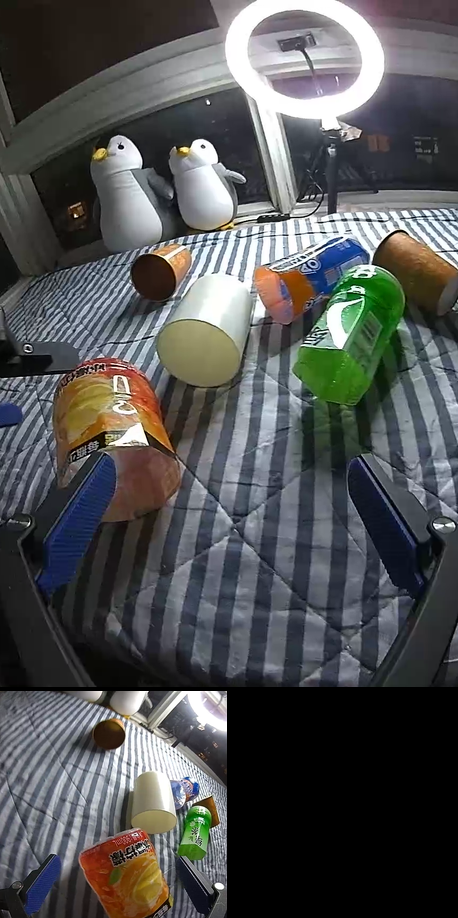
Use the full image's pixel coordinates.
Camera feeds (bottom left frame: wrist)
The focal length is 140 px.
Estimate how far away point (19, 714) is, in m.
0.225
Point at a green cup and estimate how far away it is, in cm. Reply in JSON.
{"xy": [195, 834], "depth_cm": 24.7}
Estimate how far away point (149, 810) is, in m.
0.196
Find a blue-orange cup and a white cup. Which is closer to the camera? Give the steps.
Blue-orange cup: pixel (183, 791), depth ≈ 27.1 cm
White cup: pixel (152, 805), depth ≈ 19.9 cm
Comparison: 19.9 < 27.1
Closer: white cup
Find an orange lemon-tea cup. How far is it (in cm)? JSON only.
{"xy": [129, 879], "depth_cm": 11.4}
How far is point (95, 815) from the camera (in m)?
0.218
